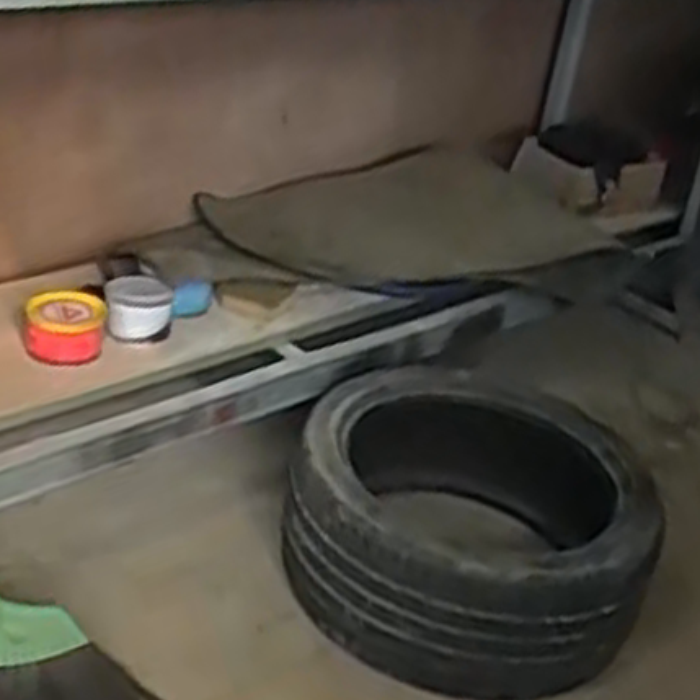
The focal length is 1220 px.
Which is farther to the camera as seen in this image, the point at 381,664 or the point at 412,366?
the point at 412,366

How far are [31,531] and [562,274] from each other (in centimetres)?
106.8

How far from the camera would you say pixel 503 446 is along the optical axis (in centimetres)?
211.0

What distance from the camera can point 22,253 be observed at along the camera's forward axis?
2296 millimetres

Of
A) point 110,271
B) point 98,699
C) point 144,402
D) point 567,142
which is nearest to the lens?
point 98,699

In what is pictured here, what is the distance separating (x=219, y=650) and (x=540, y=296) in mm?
917

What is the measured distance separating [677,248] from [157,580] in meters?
1.309

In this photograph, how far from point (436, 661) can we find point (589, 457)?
0.445 metres

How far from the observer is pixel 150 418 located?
1.929 meters

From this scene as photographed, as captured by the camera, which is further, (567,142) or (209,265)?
(567,142)

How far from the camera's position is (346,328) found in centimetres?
211.7

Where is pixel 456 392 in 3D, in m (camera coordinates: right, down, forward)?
(0.184, 0.073, 2.146)

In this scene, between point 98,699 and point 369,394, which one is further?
point 369,394

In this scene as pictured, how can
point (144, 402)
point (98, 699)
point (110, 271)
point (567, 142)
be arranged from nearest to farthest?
point (98, 699) → point (144, 402) → point (110, 271) → point (567, 142)

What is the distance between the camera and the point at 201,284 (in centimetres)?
203.6

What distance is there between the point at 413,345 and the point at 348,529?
0.536 meters

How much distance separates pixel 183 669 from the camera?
188.2cm

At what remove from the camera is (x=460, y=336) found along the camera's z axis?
89.71 inches

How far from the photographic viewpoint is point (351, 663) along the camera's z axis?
1.910 metres

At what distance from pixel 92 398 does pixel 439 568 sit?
61.3cm

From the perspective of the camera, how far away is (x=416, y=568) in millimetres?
1765

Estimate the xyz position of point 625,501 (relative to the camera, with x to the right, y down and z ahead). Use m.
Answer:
(0.429, 0.235, 1.944)

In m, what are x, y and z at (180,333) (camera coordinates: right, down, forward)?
(-0.280, -0.027, 1.994)
